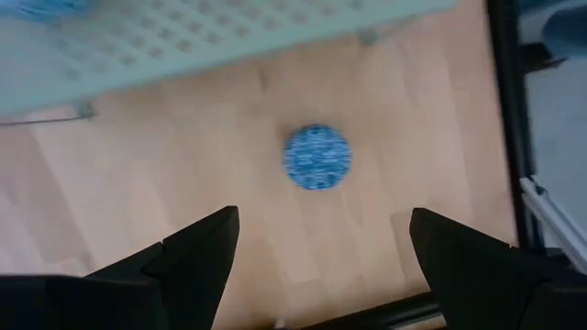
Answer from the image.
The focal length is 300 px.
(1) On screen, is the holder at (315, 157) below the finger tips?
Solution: No.
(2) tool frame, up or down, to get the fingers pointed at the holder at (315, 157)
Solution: The gripper should go down.
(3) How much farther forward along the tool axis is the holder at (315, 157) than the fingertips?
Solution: About 16.6 cm, forward only.
